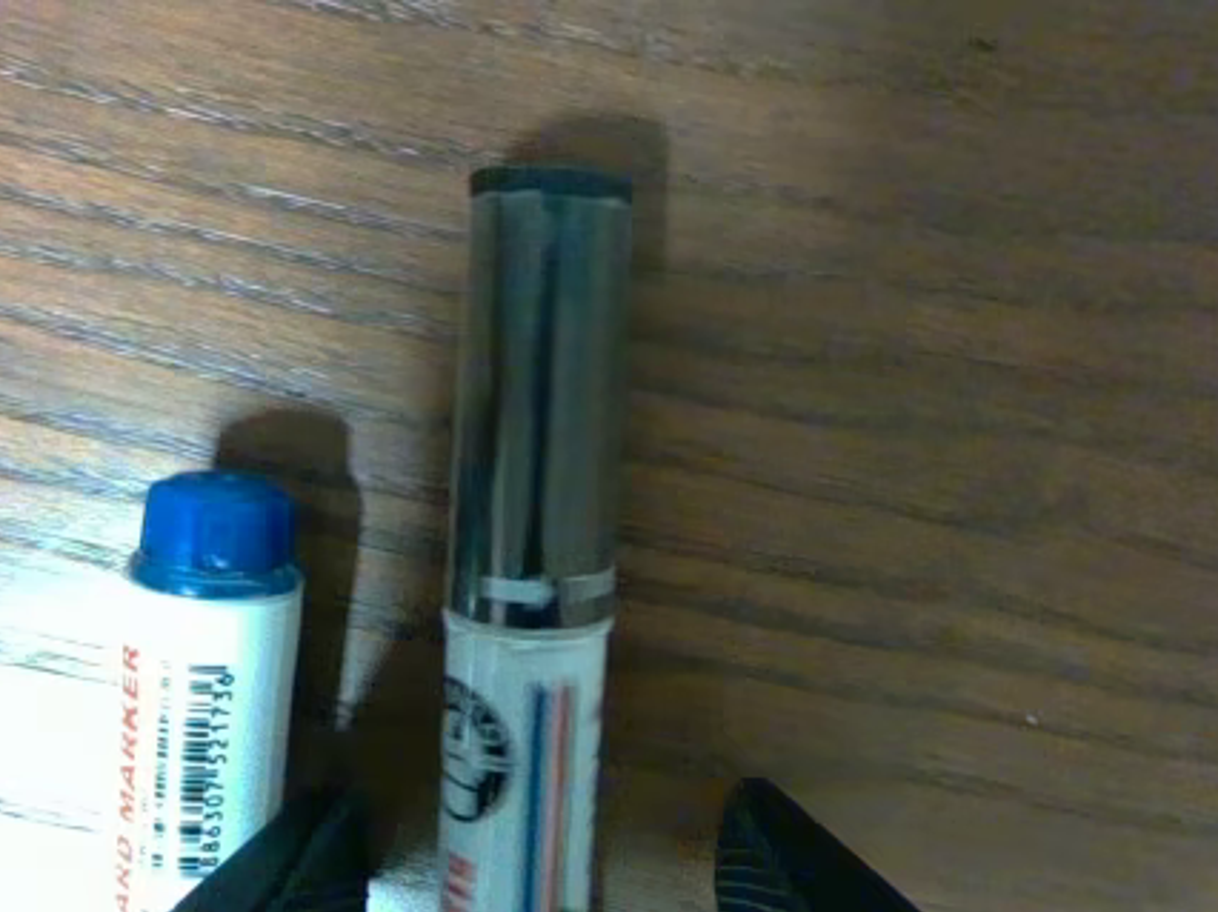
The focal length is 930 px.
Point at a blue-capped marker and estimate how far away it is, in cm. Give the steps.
Pixel: (207, 653)
Endpoints: (119, 705), (287, 720)
Apparent span = √((287 - 119)² + (720 - 705)²) = 169 px
Actual span ≈ 1.5 cm
Depth = focal length · actual span / apparent span = 930 · 1.5 / 169 = 8.3 cm
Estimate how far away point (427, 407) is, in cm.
9.0
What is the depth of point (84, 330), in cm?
8.8
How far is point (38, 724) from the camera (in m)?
0.095
